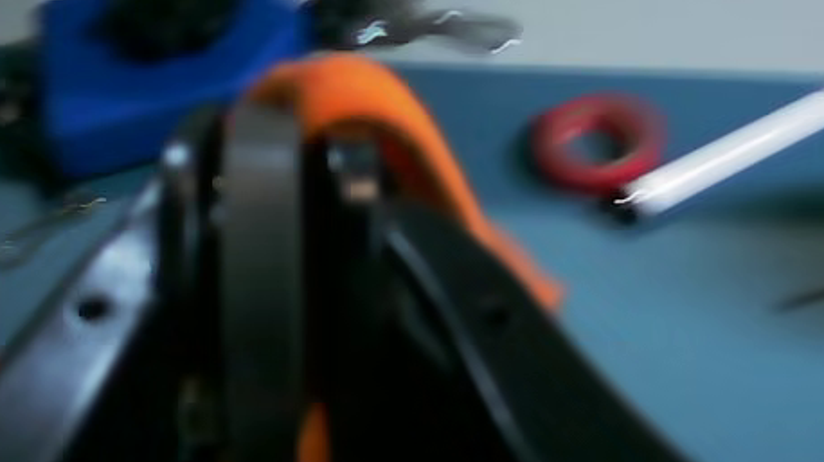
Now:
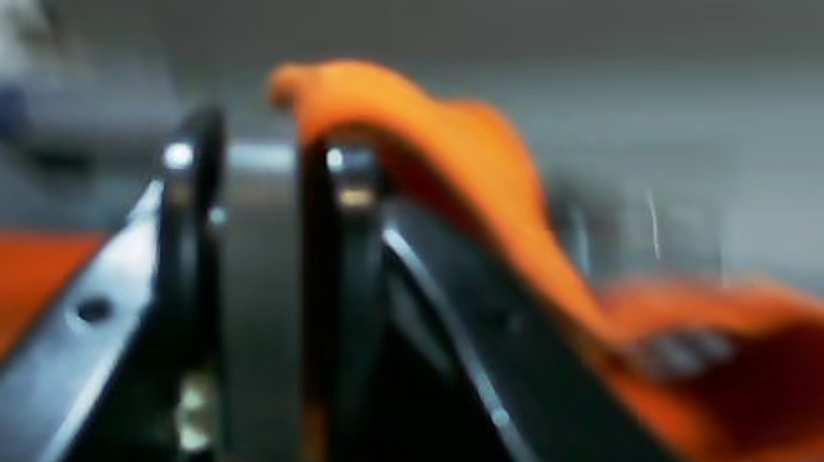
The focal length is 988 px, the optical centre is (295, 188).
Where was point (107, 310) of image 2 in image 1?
on the gripper
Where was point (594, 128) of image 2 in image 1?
out of view
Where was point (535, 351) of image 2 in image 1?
on the gripper
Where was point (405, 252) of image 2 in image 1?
on the gripper
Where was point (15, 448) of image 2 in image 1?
on the gripper
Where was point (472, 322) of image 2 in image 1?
on the gripper
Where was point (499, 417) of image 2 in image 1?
on the gripper
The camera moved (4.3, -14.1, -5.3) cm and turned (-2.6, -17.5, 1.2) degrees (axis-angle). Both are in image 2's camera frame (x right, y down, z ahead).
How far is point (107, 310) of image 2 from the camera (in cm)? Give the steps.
Same point in image 1: it moves with the camera, so can't triangulate
Depth by eye ≈ 8.3 cm
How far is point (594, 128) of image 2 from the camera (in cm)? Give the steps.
Same point in image 1: out of view, so can't triangulate
Depth by eye ≈ 53.6 cm
